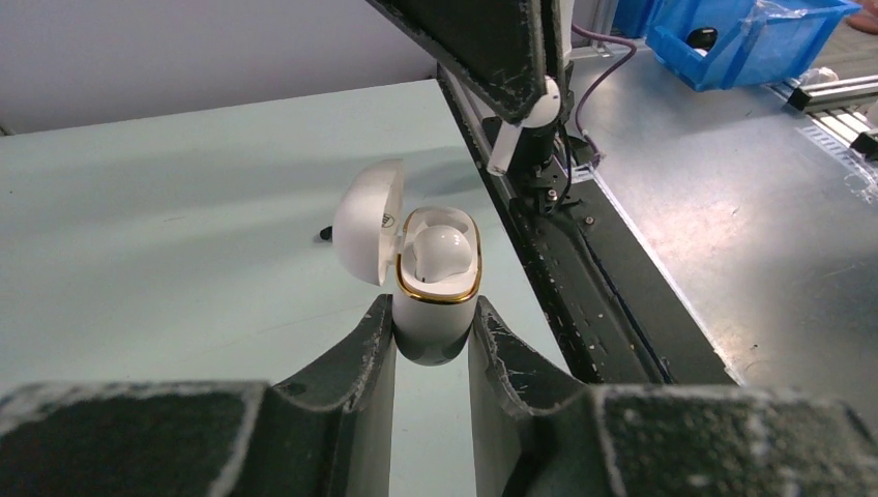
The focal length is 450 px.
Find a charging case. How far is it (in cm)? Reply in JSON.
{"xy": [434, 305], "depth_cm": 10.9}
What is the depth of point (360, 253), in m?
0.11
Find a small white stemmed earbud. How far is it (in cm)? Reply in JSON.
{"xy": [443, 251], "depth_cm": 11.2}
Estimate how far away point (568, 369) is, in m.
0.41
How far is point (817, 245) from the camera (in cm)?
51.1
